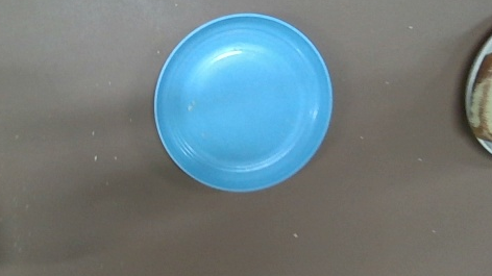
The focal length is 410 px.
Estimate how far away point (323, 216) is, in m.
0.519
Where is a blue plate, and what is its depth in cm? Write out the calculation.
Position in the image: (244, 88)
Opposite edges: (154, 102), (331, 102)
Size in pixels = 331 - 154 = 177 px
Actual size ≈ 19.9 cm
Distance from the camera = focal length * actual size / size in pixels = 410 * 19.9 / 177 = 46.1 cm
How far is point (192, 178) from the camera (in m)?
0.491
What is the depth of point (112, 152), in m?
0.473
